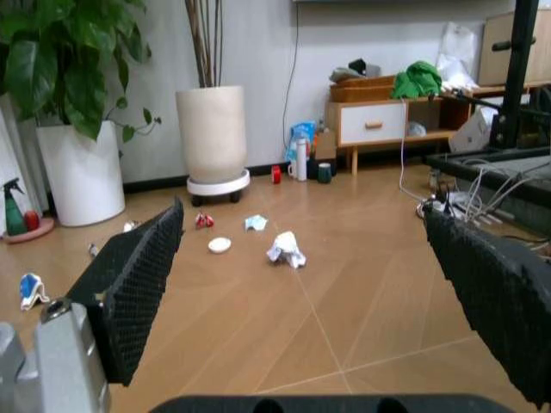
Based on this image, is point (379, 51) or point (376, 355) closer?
point (376, 355)

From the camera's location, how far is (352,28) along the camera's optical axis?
208.3 centimetres

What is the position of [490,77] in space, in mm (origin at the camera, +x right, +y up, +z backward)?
(1788, 811, -2249)

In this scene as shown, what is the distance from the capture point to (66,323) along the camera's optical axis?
2.68 inches

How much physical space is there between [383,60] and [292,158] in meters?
0.964

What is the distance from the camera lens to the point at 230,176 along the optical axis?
5.358ft

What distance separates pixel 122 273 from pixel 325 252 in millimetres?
1058

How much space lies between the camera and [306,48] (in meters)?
2.050

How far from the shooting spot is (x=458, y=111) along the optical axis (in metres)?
2.098

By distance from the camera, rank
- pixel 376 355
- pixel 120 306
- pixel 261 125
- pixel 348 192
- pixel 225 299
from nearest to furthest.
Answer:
pixel 120 306, pixel 376 355, pixel 225 299, pixel 348 192, pixel 261 125

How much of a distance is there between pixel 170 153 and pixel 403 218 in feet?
5.214

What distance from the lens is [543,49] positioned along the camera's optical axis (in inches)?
78.11

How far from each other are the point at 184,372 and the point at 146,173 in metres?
1.623

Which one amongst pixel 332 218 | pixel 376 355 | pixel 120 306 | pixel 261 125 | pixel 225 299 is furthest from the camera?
pixel 261 125

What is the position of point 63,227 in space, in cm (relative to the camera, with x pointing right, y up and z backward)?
(-118.4, -8.1, -154.4)

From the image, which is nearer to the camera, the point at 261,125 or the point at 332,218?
the point at 332,218

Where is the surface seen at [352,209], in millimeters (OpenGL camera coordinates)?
(420, -4, -1463)

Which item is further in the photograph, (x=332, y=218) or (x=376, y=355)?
(x=332, y=218)

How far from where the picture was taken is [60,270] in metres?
1.127

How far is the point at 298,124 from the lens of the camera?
210.2 cm

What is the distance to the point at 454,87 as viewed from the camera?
2009 mm

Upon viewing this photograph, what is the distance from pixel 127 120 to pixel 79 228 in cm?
69.8

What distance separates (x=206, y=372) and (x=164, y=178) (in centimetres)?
160.9
